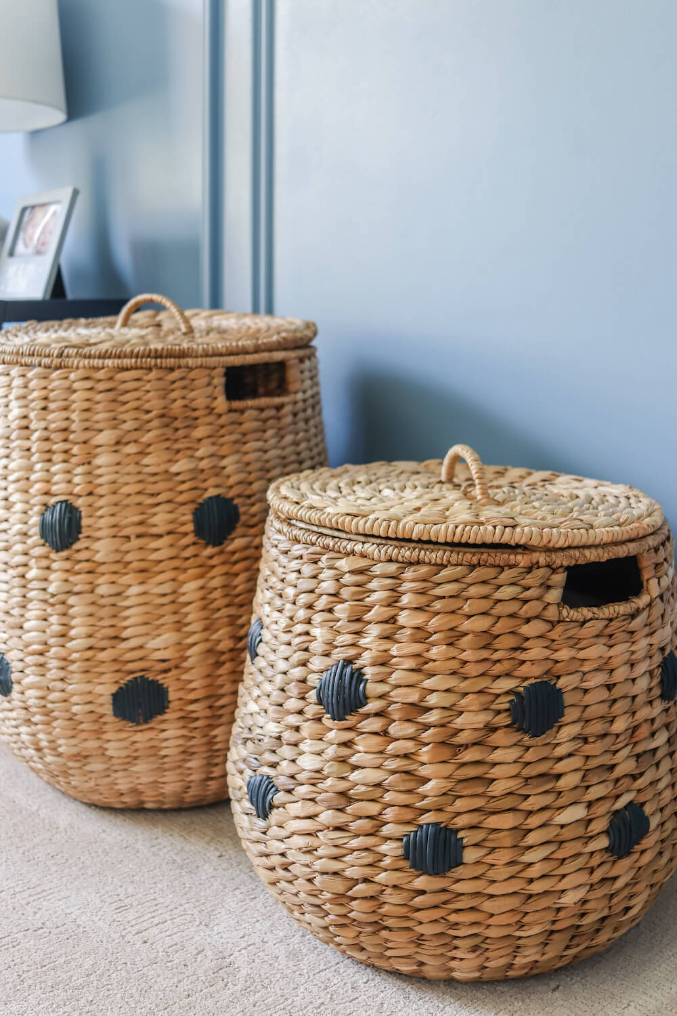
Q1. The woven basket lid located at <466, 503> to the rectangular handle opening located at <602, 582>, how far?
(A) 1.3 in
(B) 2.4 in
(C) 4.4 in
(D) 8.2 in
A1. (D)

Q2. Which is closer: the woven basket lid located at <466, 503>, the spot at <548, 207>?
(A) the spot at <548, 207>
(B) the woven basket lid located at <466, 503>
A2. (B)

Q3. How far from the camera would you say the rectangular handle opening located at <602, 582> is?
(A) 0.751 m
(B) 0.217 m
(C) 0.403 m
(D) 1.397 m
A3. (D)

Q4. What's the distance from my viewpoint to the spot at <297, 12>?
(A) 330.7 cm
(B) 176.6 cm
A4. (B)

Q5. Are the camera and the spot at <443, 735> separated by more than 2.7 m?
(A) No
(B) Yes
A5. (A)

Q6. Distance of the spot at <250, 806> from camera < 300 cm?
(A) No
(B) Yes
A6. (B)

